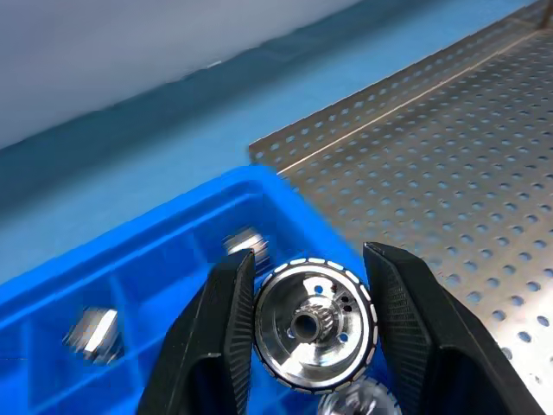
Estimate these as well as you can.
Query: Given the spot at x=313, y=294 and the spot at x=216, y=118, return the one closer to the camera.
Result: The spot at x=313, y=294.
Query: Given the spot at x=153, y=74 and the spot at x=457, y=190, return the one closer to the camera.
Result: The spot at x=457, y=190.
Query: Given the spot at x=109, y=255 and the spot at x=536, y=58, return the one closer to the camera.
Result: The spot at x=109, y=255.
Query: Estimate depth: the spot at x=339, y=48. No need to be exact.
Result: 461 mm.
